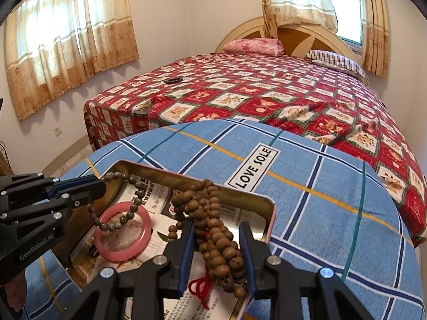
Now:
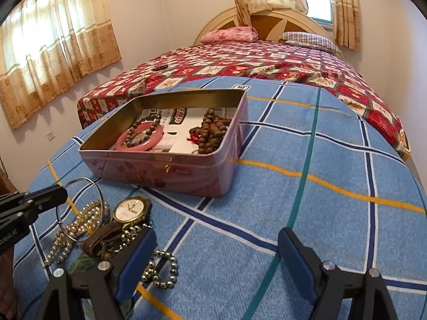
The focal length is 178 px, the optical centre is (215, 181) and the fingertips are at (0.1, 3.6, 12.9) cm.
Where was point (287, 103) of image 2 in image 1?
[325, 200]
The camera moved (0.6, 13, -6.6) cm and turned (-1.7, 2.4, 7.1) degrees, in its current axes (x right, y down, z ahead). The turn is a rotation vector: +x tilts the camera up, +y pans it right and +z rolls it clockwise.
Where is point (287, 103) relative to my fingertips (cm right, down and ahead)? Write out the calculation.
In image 1: (325, 200)
Lens distortion: too large to triangulate
Depth by eye: about 25.4 cm
Right of the camera: about 12.0 cm
Down from the camera: about -12.9 cm
From the fingertips = (right, down, depth) - fingertips = (12.0, -12.9, 25.4) - (0.1, 3.6, 12.9) = (11.9, -16.5, 12.5) cm
Is that point where the fingertips would close? no
